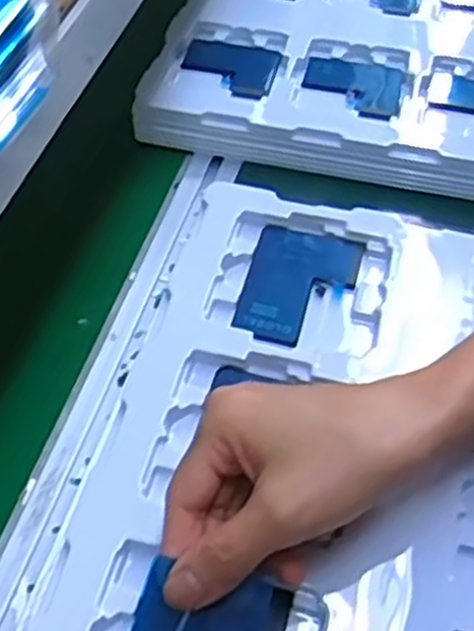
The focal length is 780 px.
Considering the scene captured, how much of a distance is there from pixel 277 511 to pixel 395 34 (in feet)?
1.475

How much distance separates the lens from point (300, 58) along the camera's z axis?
609mm

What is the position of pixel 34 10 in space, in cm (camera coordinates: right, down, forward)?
(-7.8, -11.7, 28.9)

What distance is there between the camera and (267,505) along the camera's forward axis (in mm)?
299

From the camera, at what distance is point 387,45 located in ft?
1.996

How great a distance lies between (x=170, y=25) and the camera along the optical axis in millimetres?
637

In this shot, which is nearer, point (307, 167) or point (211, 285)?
point (211, 285)

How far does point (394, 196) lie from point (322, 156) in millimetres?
64

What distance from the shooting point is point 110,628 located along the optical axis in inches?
13.25

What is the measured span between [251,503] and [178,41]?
0.436 metres

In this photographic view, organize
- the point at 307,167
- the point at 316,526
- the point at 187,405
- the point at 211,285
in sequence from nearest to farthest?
the point at 316,526
the point at 187,405
the point at 211,285
the point at 307,167

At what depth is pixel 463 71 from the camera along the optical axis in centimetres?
60.0

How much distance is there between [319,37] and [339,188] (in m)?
0.133

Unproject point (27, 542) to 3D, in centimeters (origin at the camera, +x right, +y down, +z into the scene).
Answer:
(-11.3, 12.2, 43.2)

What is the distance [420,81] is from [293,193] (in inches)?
5.06

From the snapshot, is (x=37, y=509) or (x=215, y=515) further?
(x=37, y=509)

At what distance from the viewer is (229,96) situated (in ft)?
1.902

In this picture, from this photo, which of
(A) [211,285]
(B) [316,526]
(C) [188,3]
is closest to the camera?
(B) [316,526]

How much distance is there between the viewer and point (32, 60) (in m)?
0.297

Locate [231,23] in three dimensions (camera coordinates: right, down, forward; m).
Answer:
(-0.004, -0.244, 0.629)

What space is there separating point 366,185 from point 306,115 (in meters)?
0.070

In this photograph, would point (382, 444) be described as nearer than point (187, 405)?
Yes

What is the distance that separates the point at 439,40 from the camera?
613 mm
